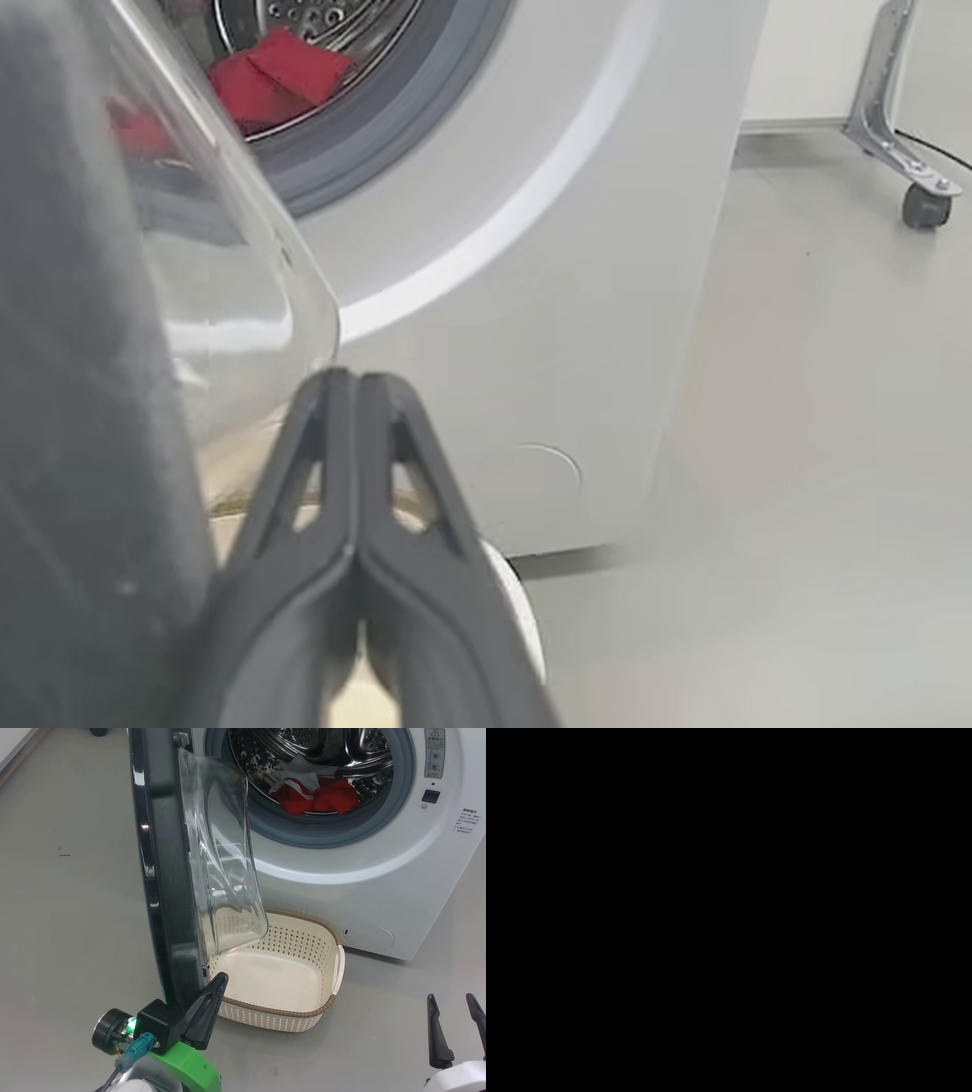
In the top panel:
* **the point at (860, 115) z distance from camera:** 125.0 cm.
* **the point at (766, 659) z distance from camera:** 77.8 cm.
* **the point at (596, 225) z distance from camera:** 52.6 cm.
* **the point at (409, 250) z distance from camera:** 52.2 cm.
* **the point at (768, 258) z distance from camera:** 122.0 cm.
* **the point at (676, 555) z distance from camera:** 83.2 cm.
